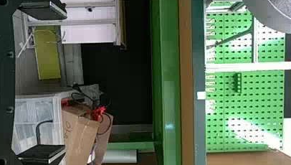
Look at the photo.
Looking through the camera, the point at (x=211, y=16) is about 1.22 meters away.
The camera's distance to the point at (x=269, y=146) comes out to 1.29 meters.
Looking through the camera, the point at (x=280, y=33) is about 1.23 meters away.
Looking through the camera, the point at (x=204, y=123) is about 0.38 meters away.
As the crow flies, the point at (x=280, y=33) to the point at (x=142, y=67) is 1.14 meters.
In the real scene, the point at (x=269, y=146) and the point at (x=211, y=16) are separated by 1.19 meters, point to point.
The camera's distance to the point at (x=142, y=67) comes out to 1.28 meters.
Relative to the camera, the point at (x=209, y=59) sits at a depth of 1.24 meters.
